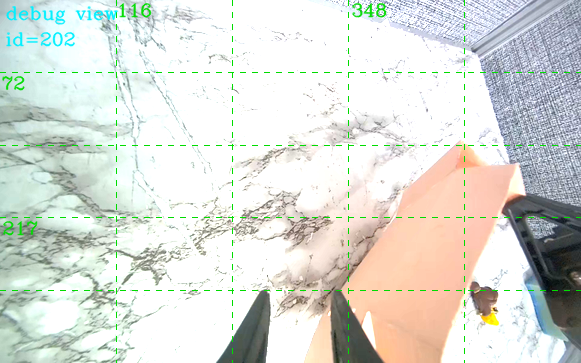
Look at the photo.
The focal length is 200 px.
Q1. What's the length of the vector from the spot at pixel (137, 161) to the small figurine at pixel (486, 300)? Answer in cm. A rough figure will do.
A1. 52

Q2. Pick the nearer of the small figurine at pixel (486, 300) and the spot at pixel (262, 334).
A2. spot at pixel (262, 334)

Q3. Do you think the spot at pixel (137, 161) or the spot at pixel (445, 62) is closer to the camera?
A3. spot at pixel (137, 161)

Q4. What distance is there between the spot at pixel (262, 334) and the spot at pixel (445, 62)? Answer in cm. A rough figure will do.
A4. 60

